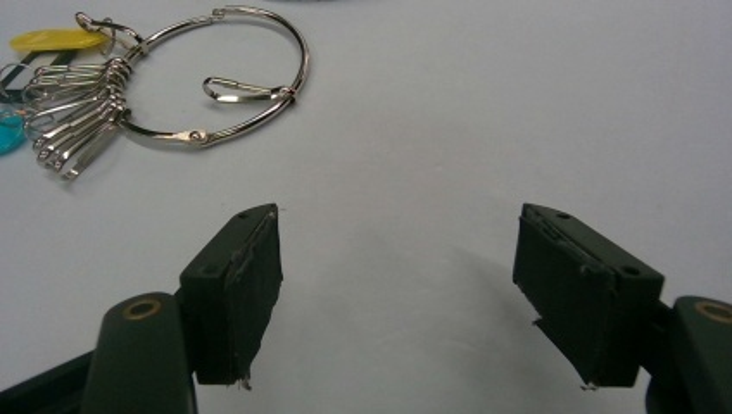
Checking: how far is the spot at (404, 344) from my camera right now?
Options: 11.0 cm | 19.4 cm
11.0 cm
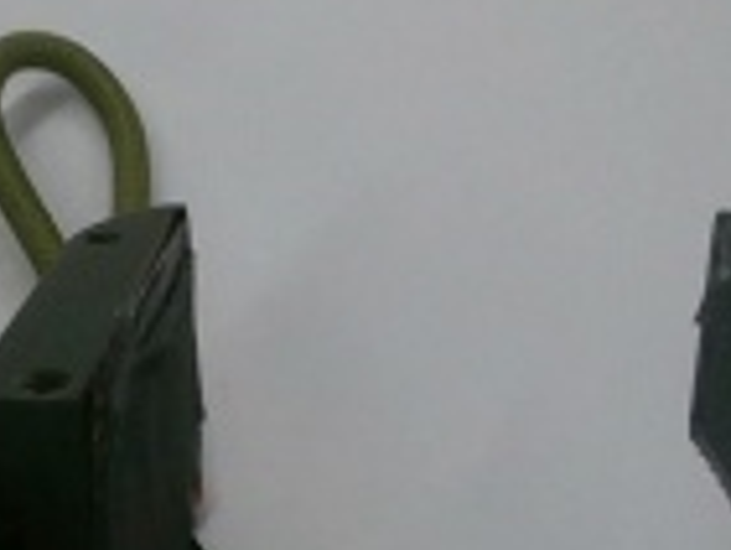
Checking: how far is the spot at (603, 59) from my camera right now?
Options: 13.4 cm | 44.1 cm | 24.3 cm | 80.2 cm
24.3 cm
